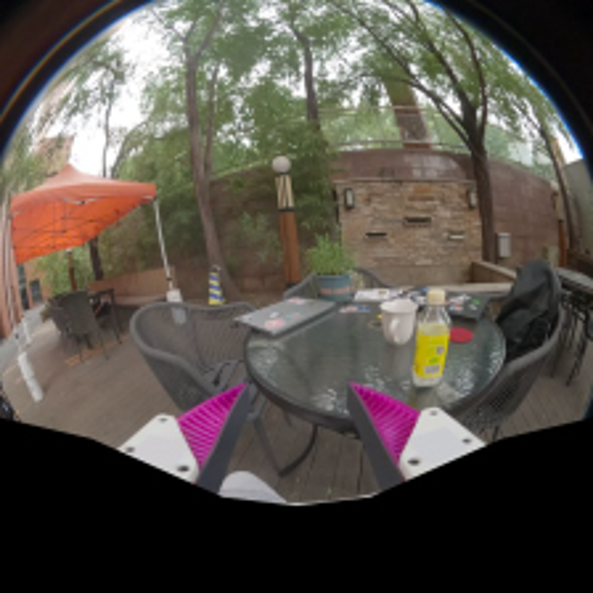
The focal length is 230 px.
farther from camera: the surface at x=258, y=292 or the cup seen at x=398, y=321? the surface at x=258, y=292
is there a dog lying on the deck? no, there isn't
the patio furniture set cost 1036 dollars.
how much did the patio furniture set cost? the patio furniture set cost 1036 dollars.
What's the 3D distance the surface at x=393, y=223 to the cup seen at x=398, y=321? 10.8 ft
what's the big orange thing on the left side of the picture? a canopy tent
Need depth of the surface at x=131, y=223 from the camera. 11.3 ft
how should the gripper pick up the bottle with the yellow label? grip it gently around the middle and keep it upright so it doesn't tip or spill.
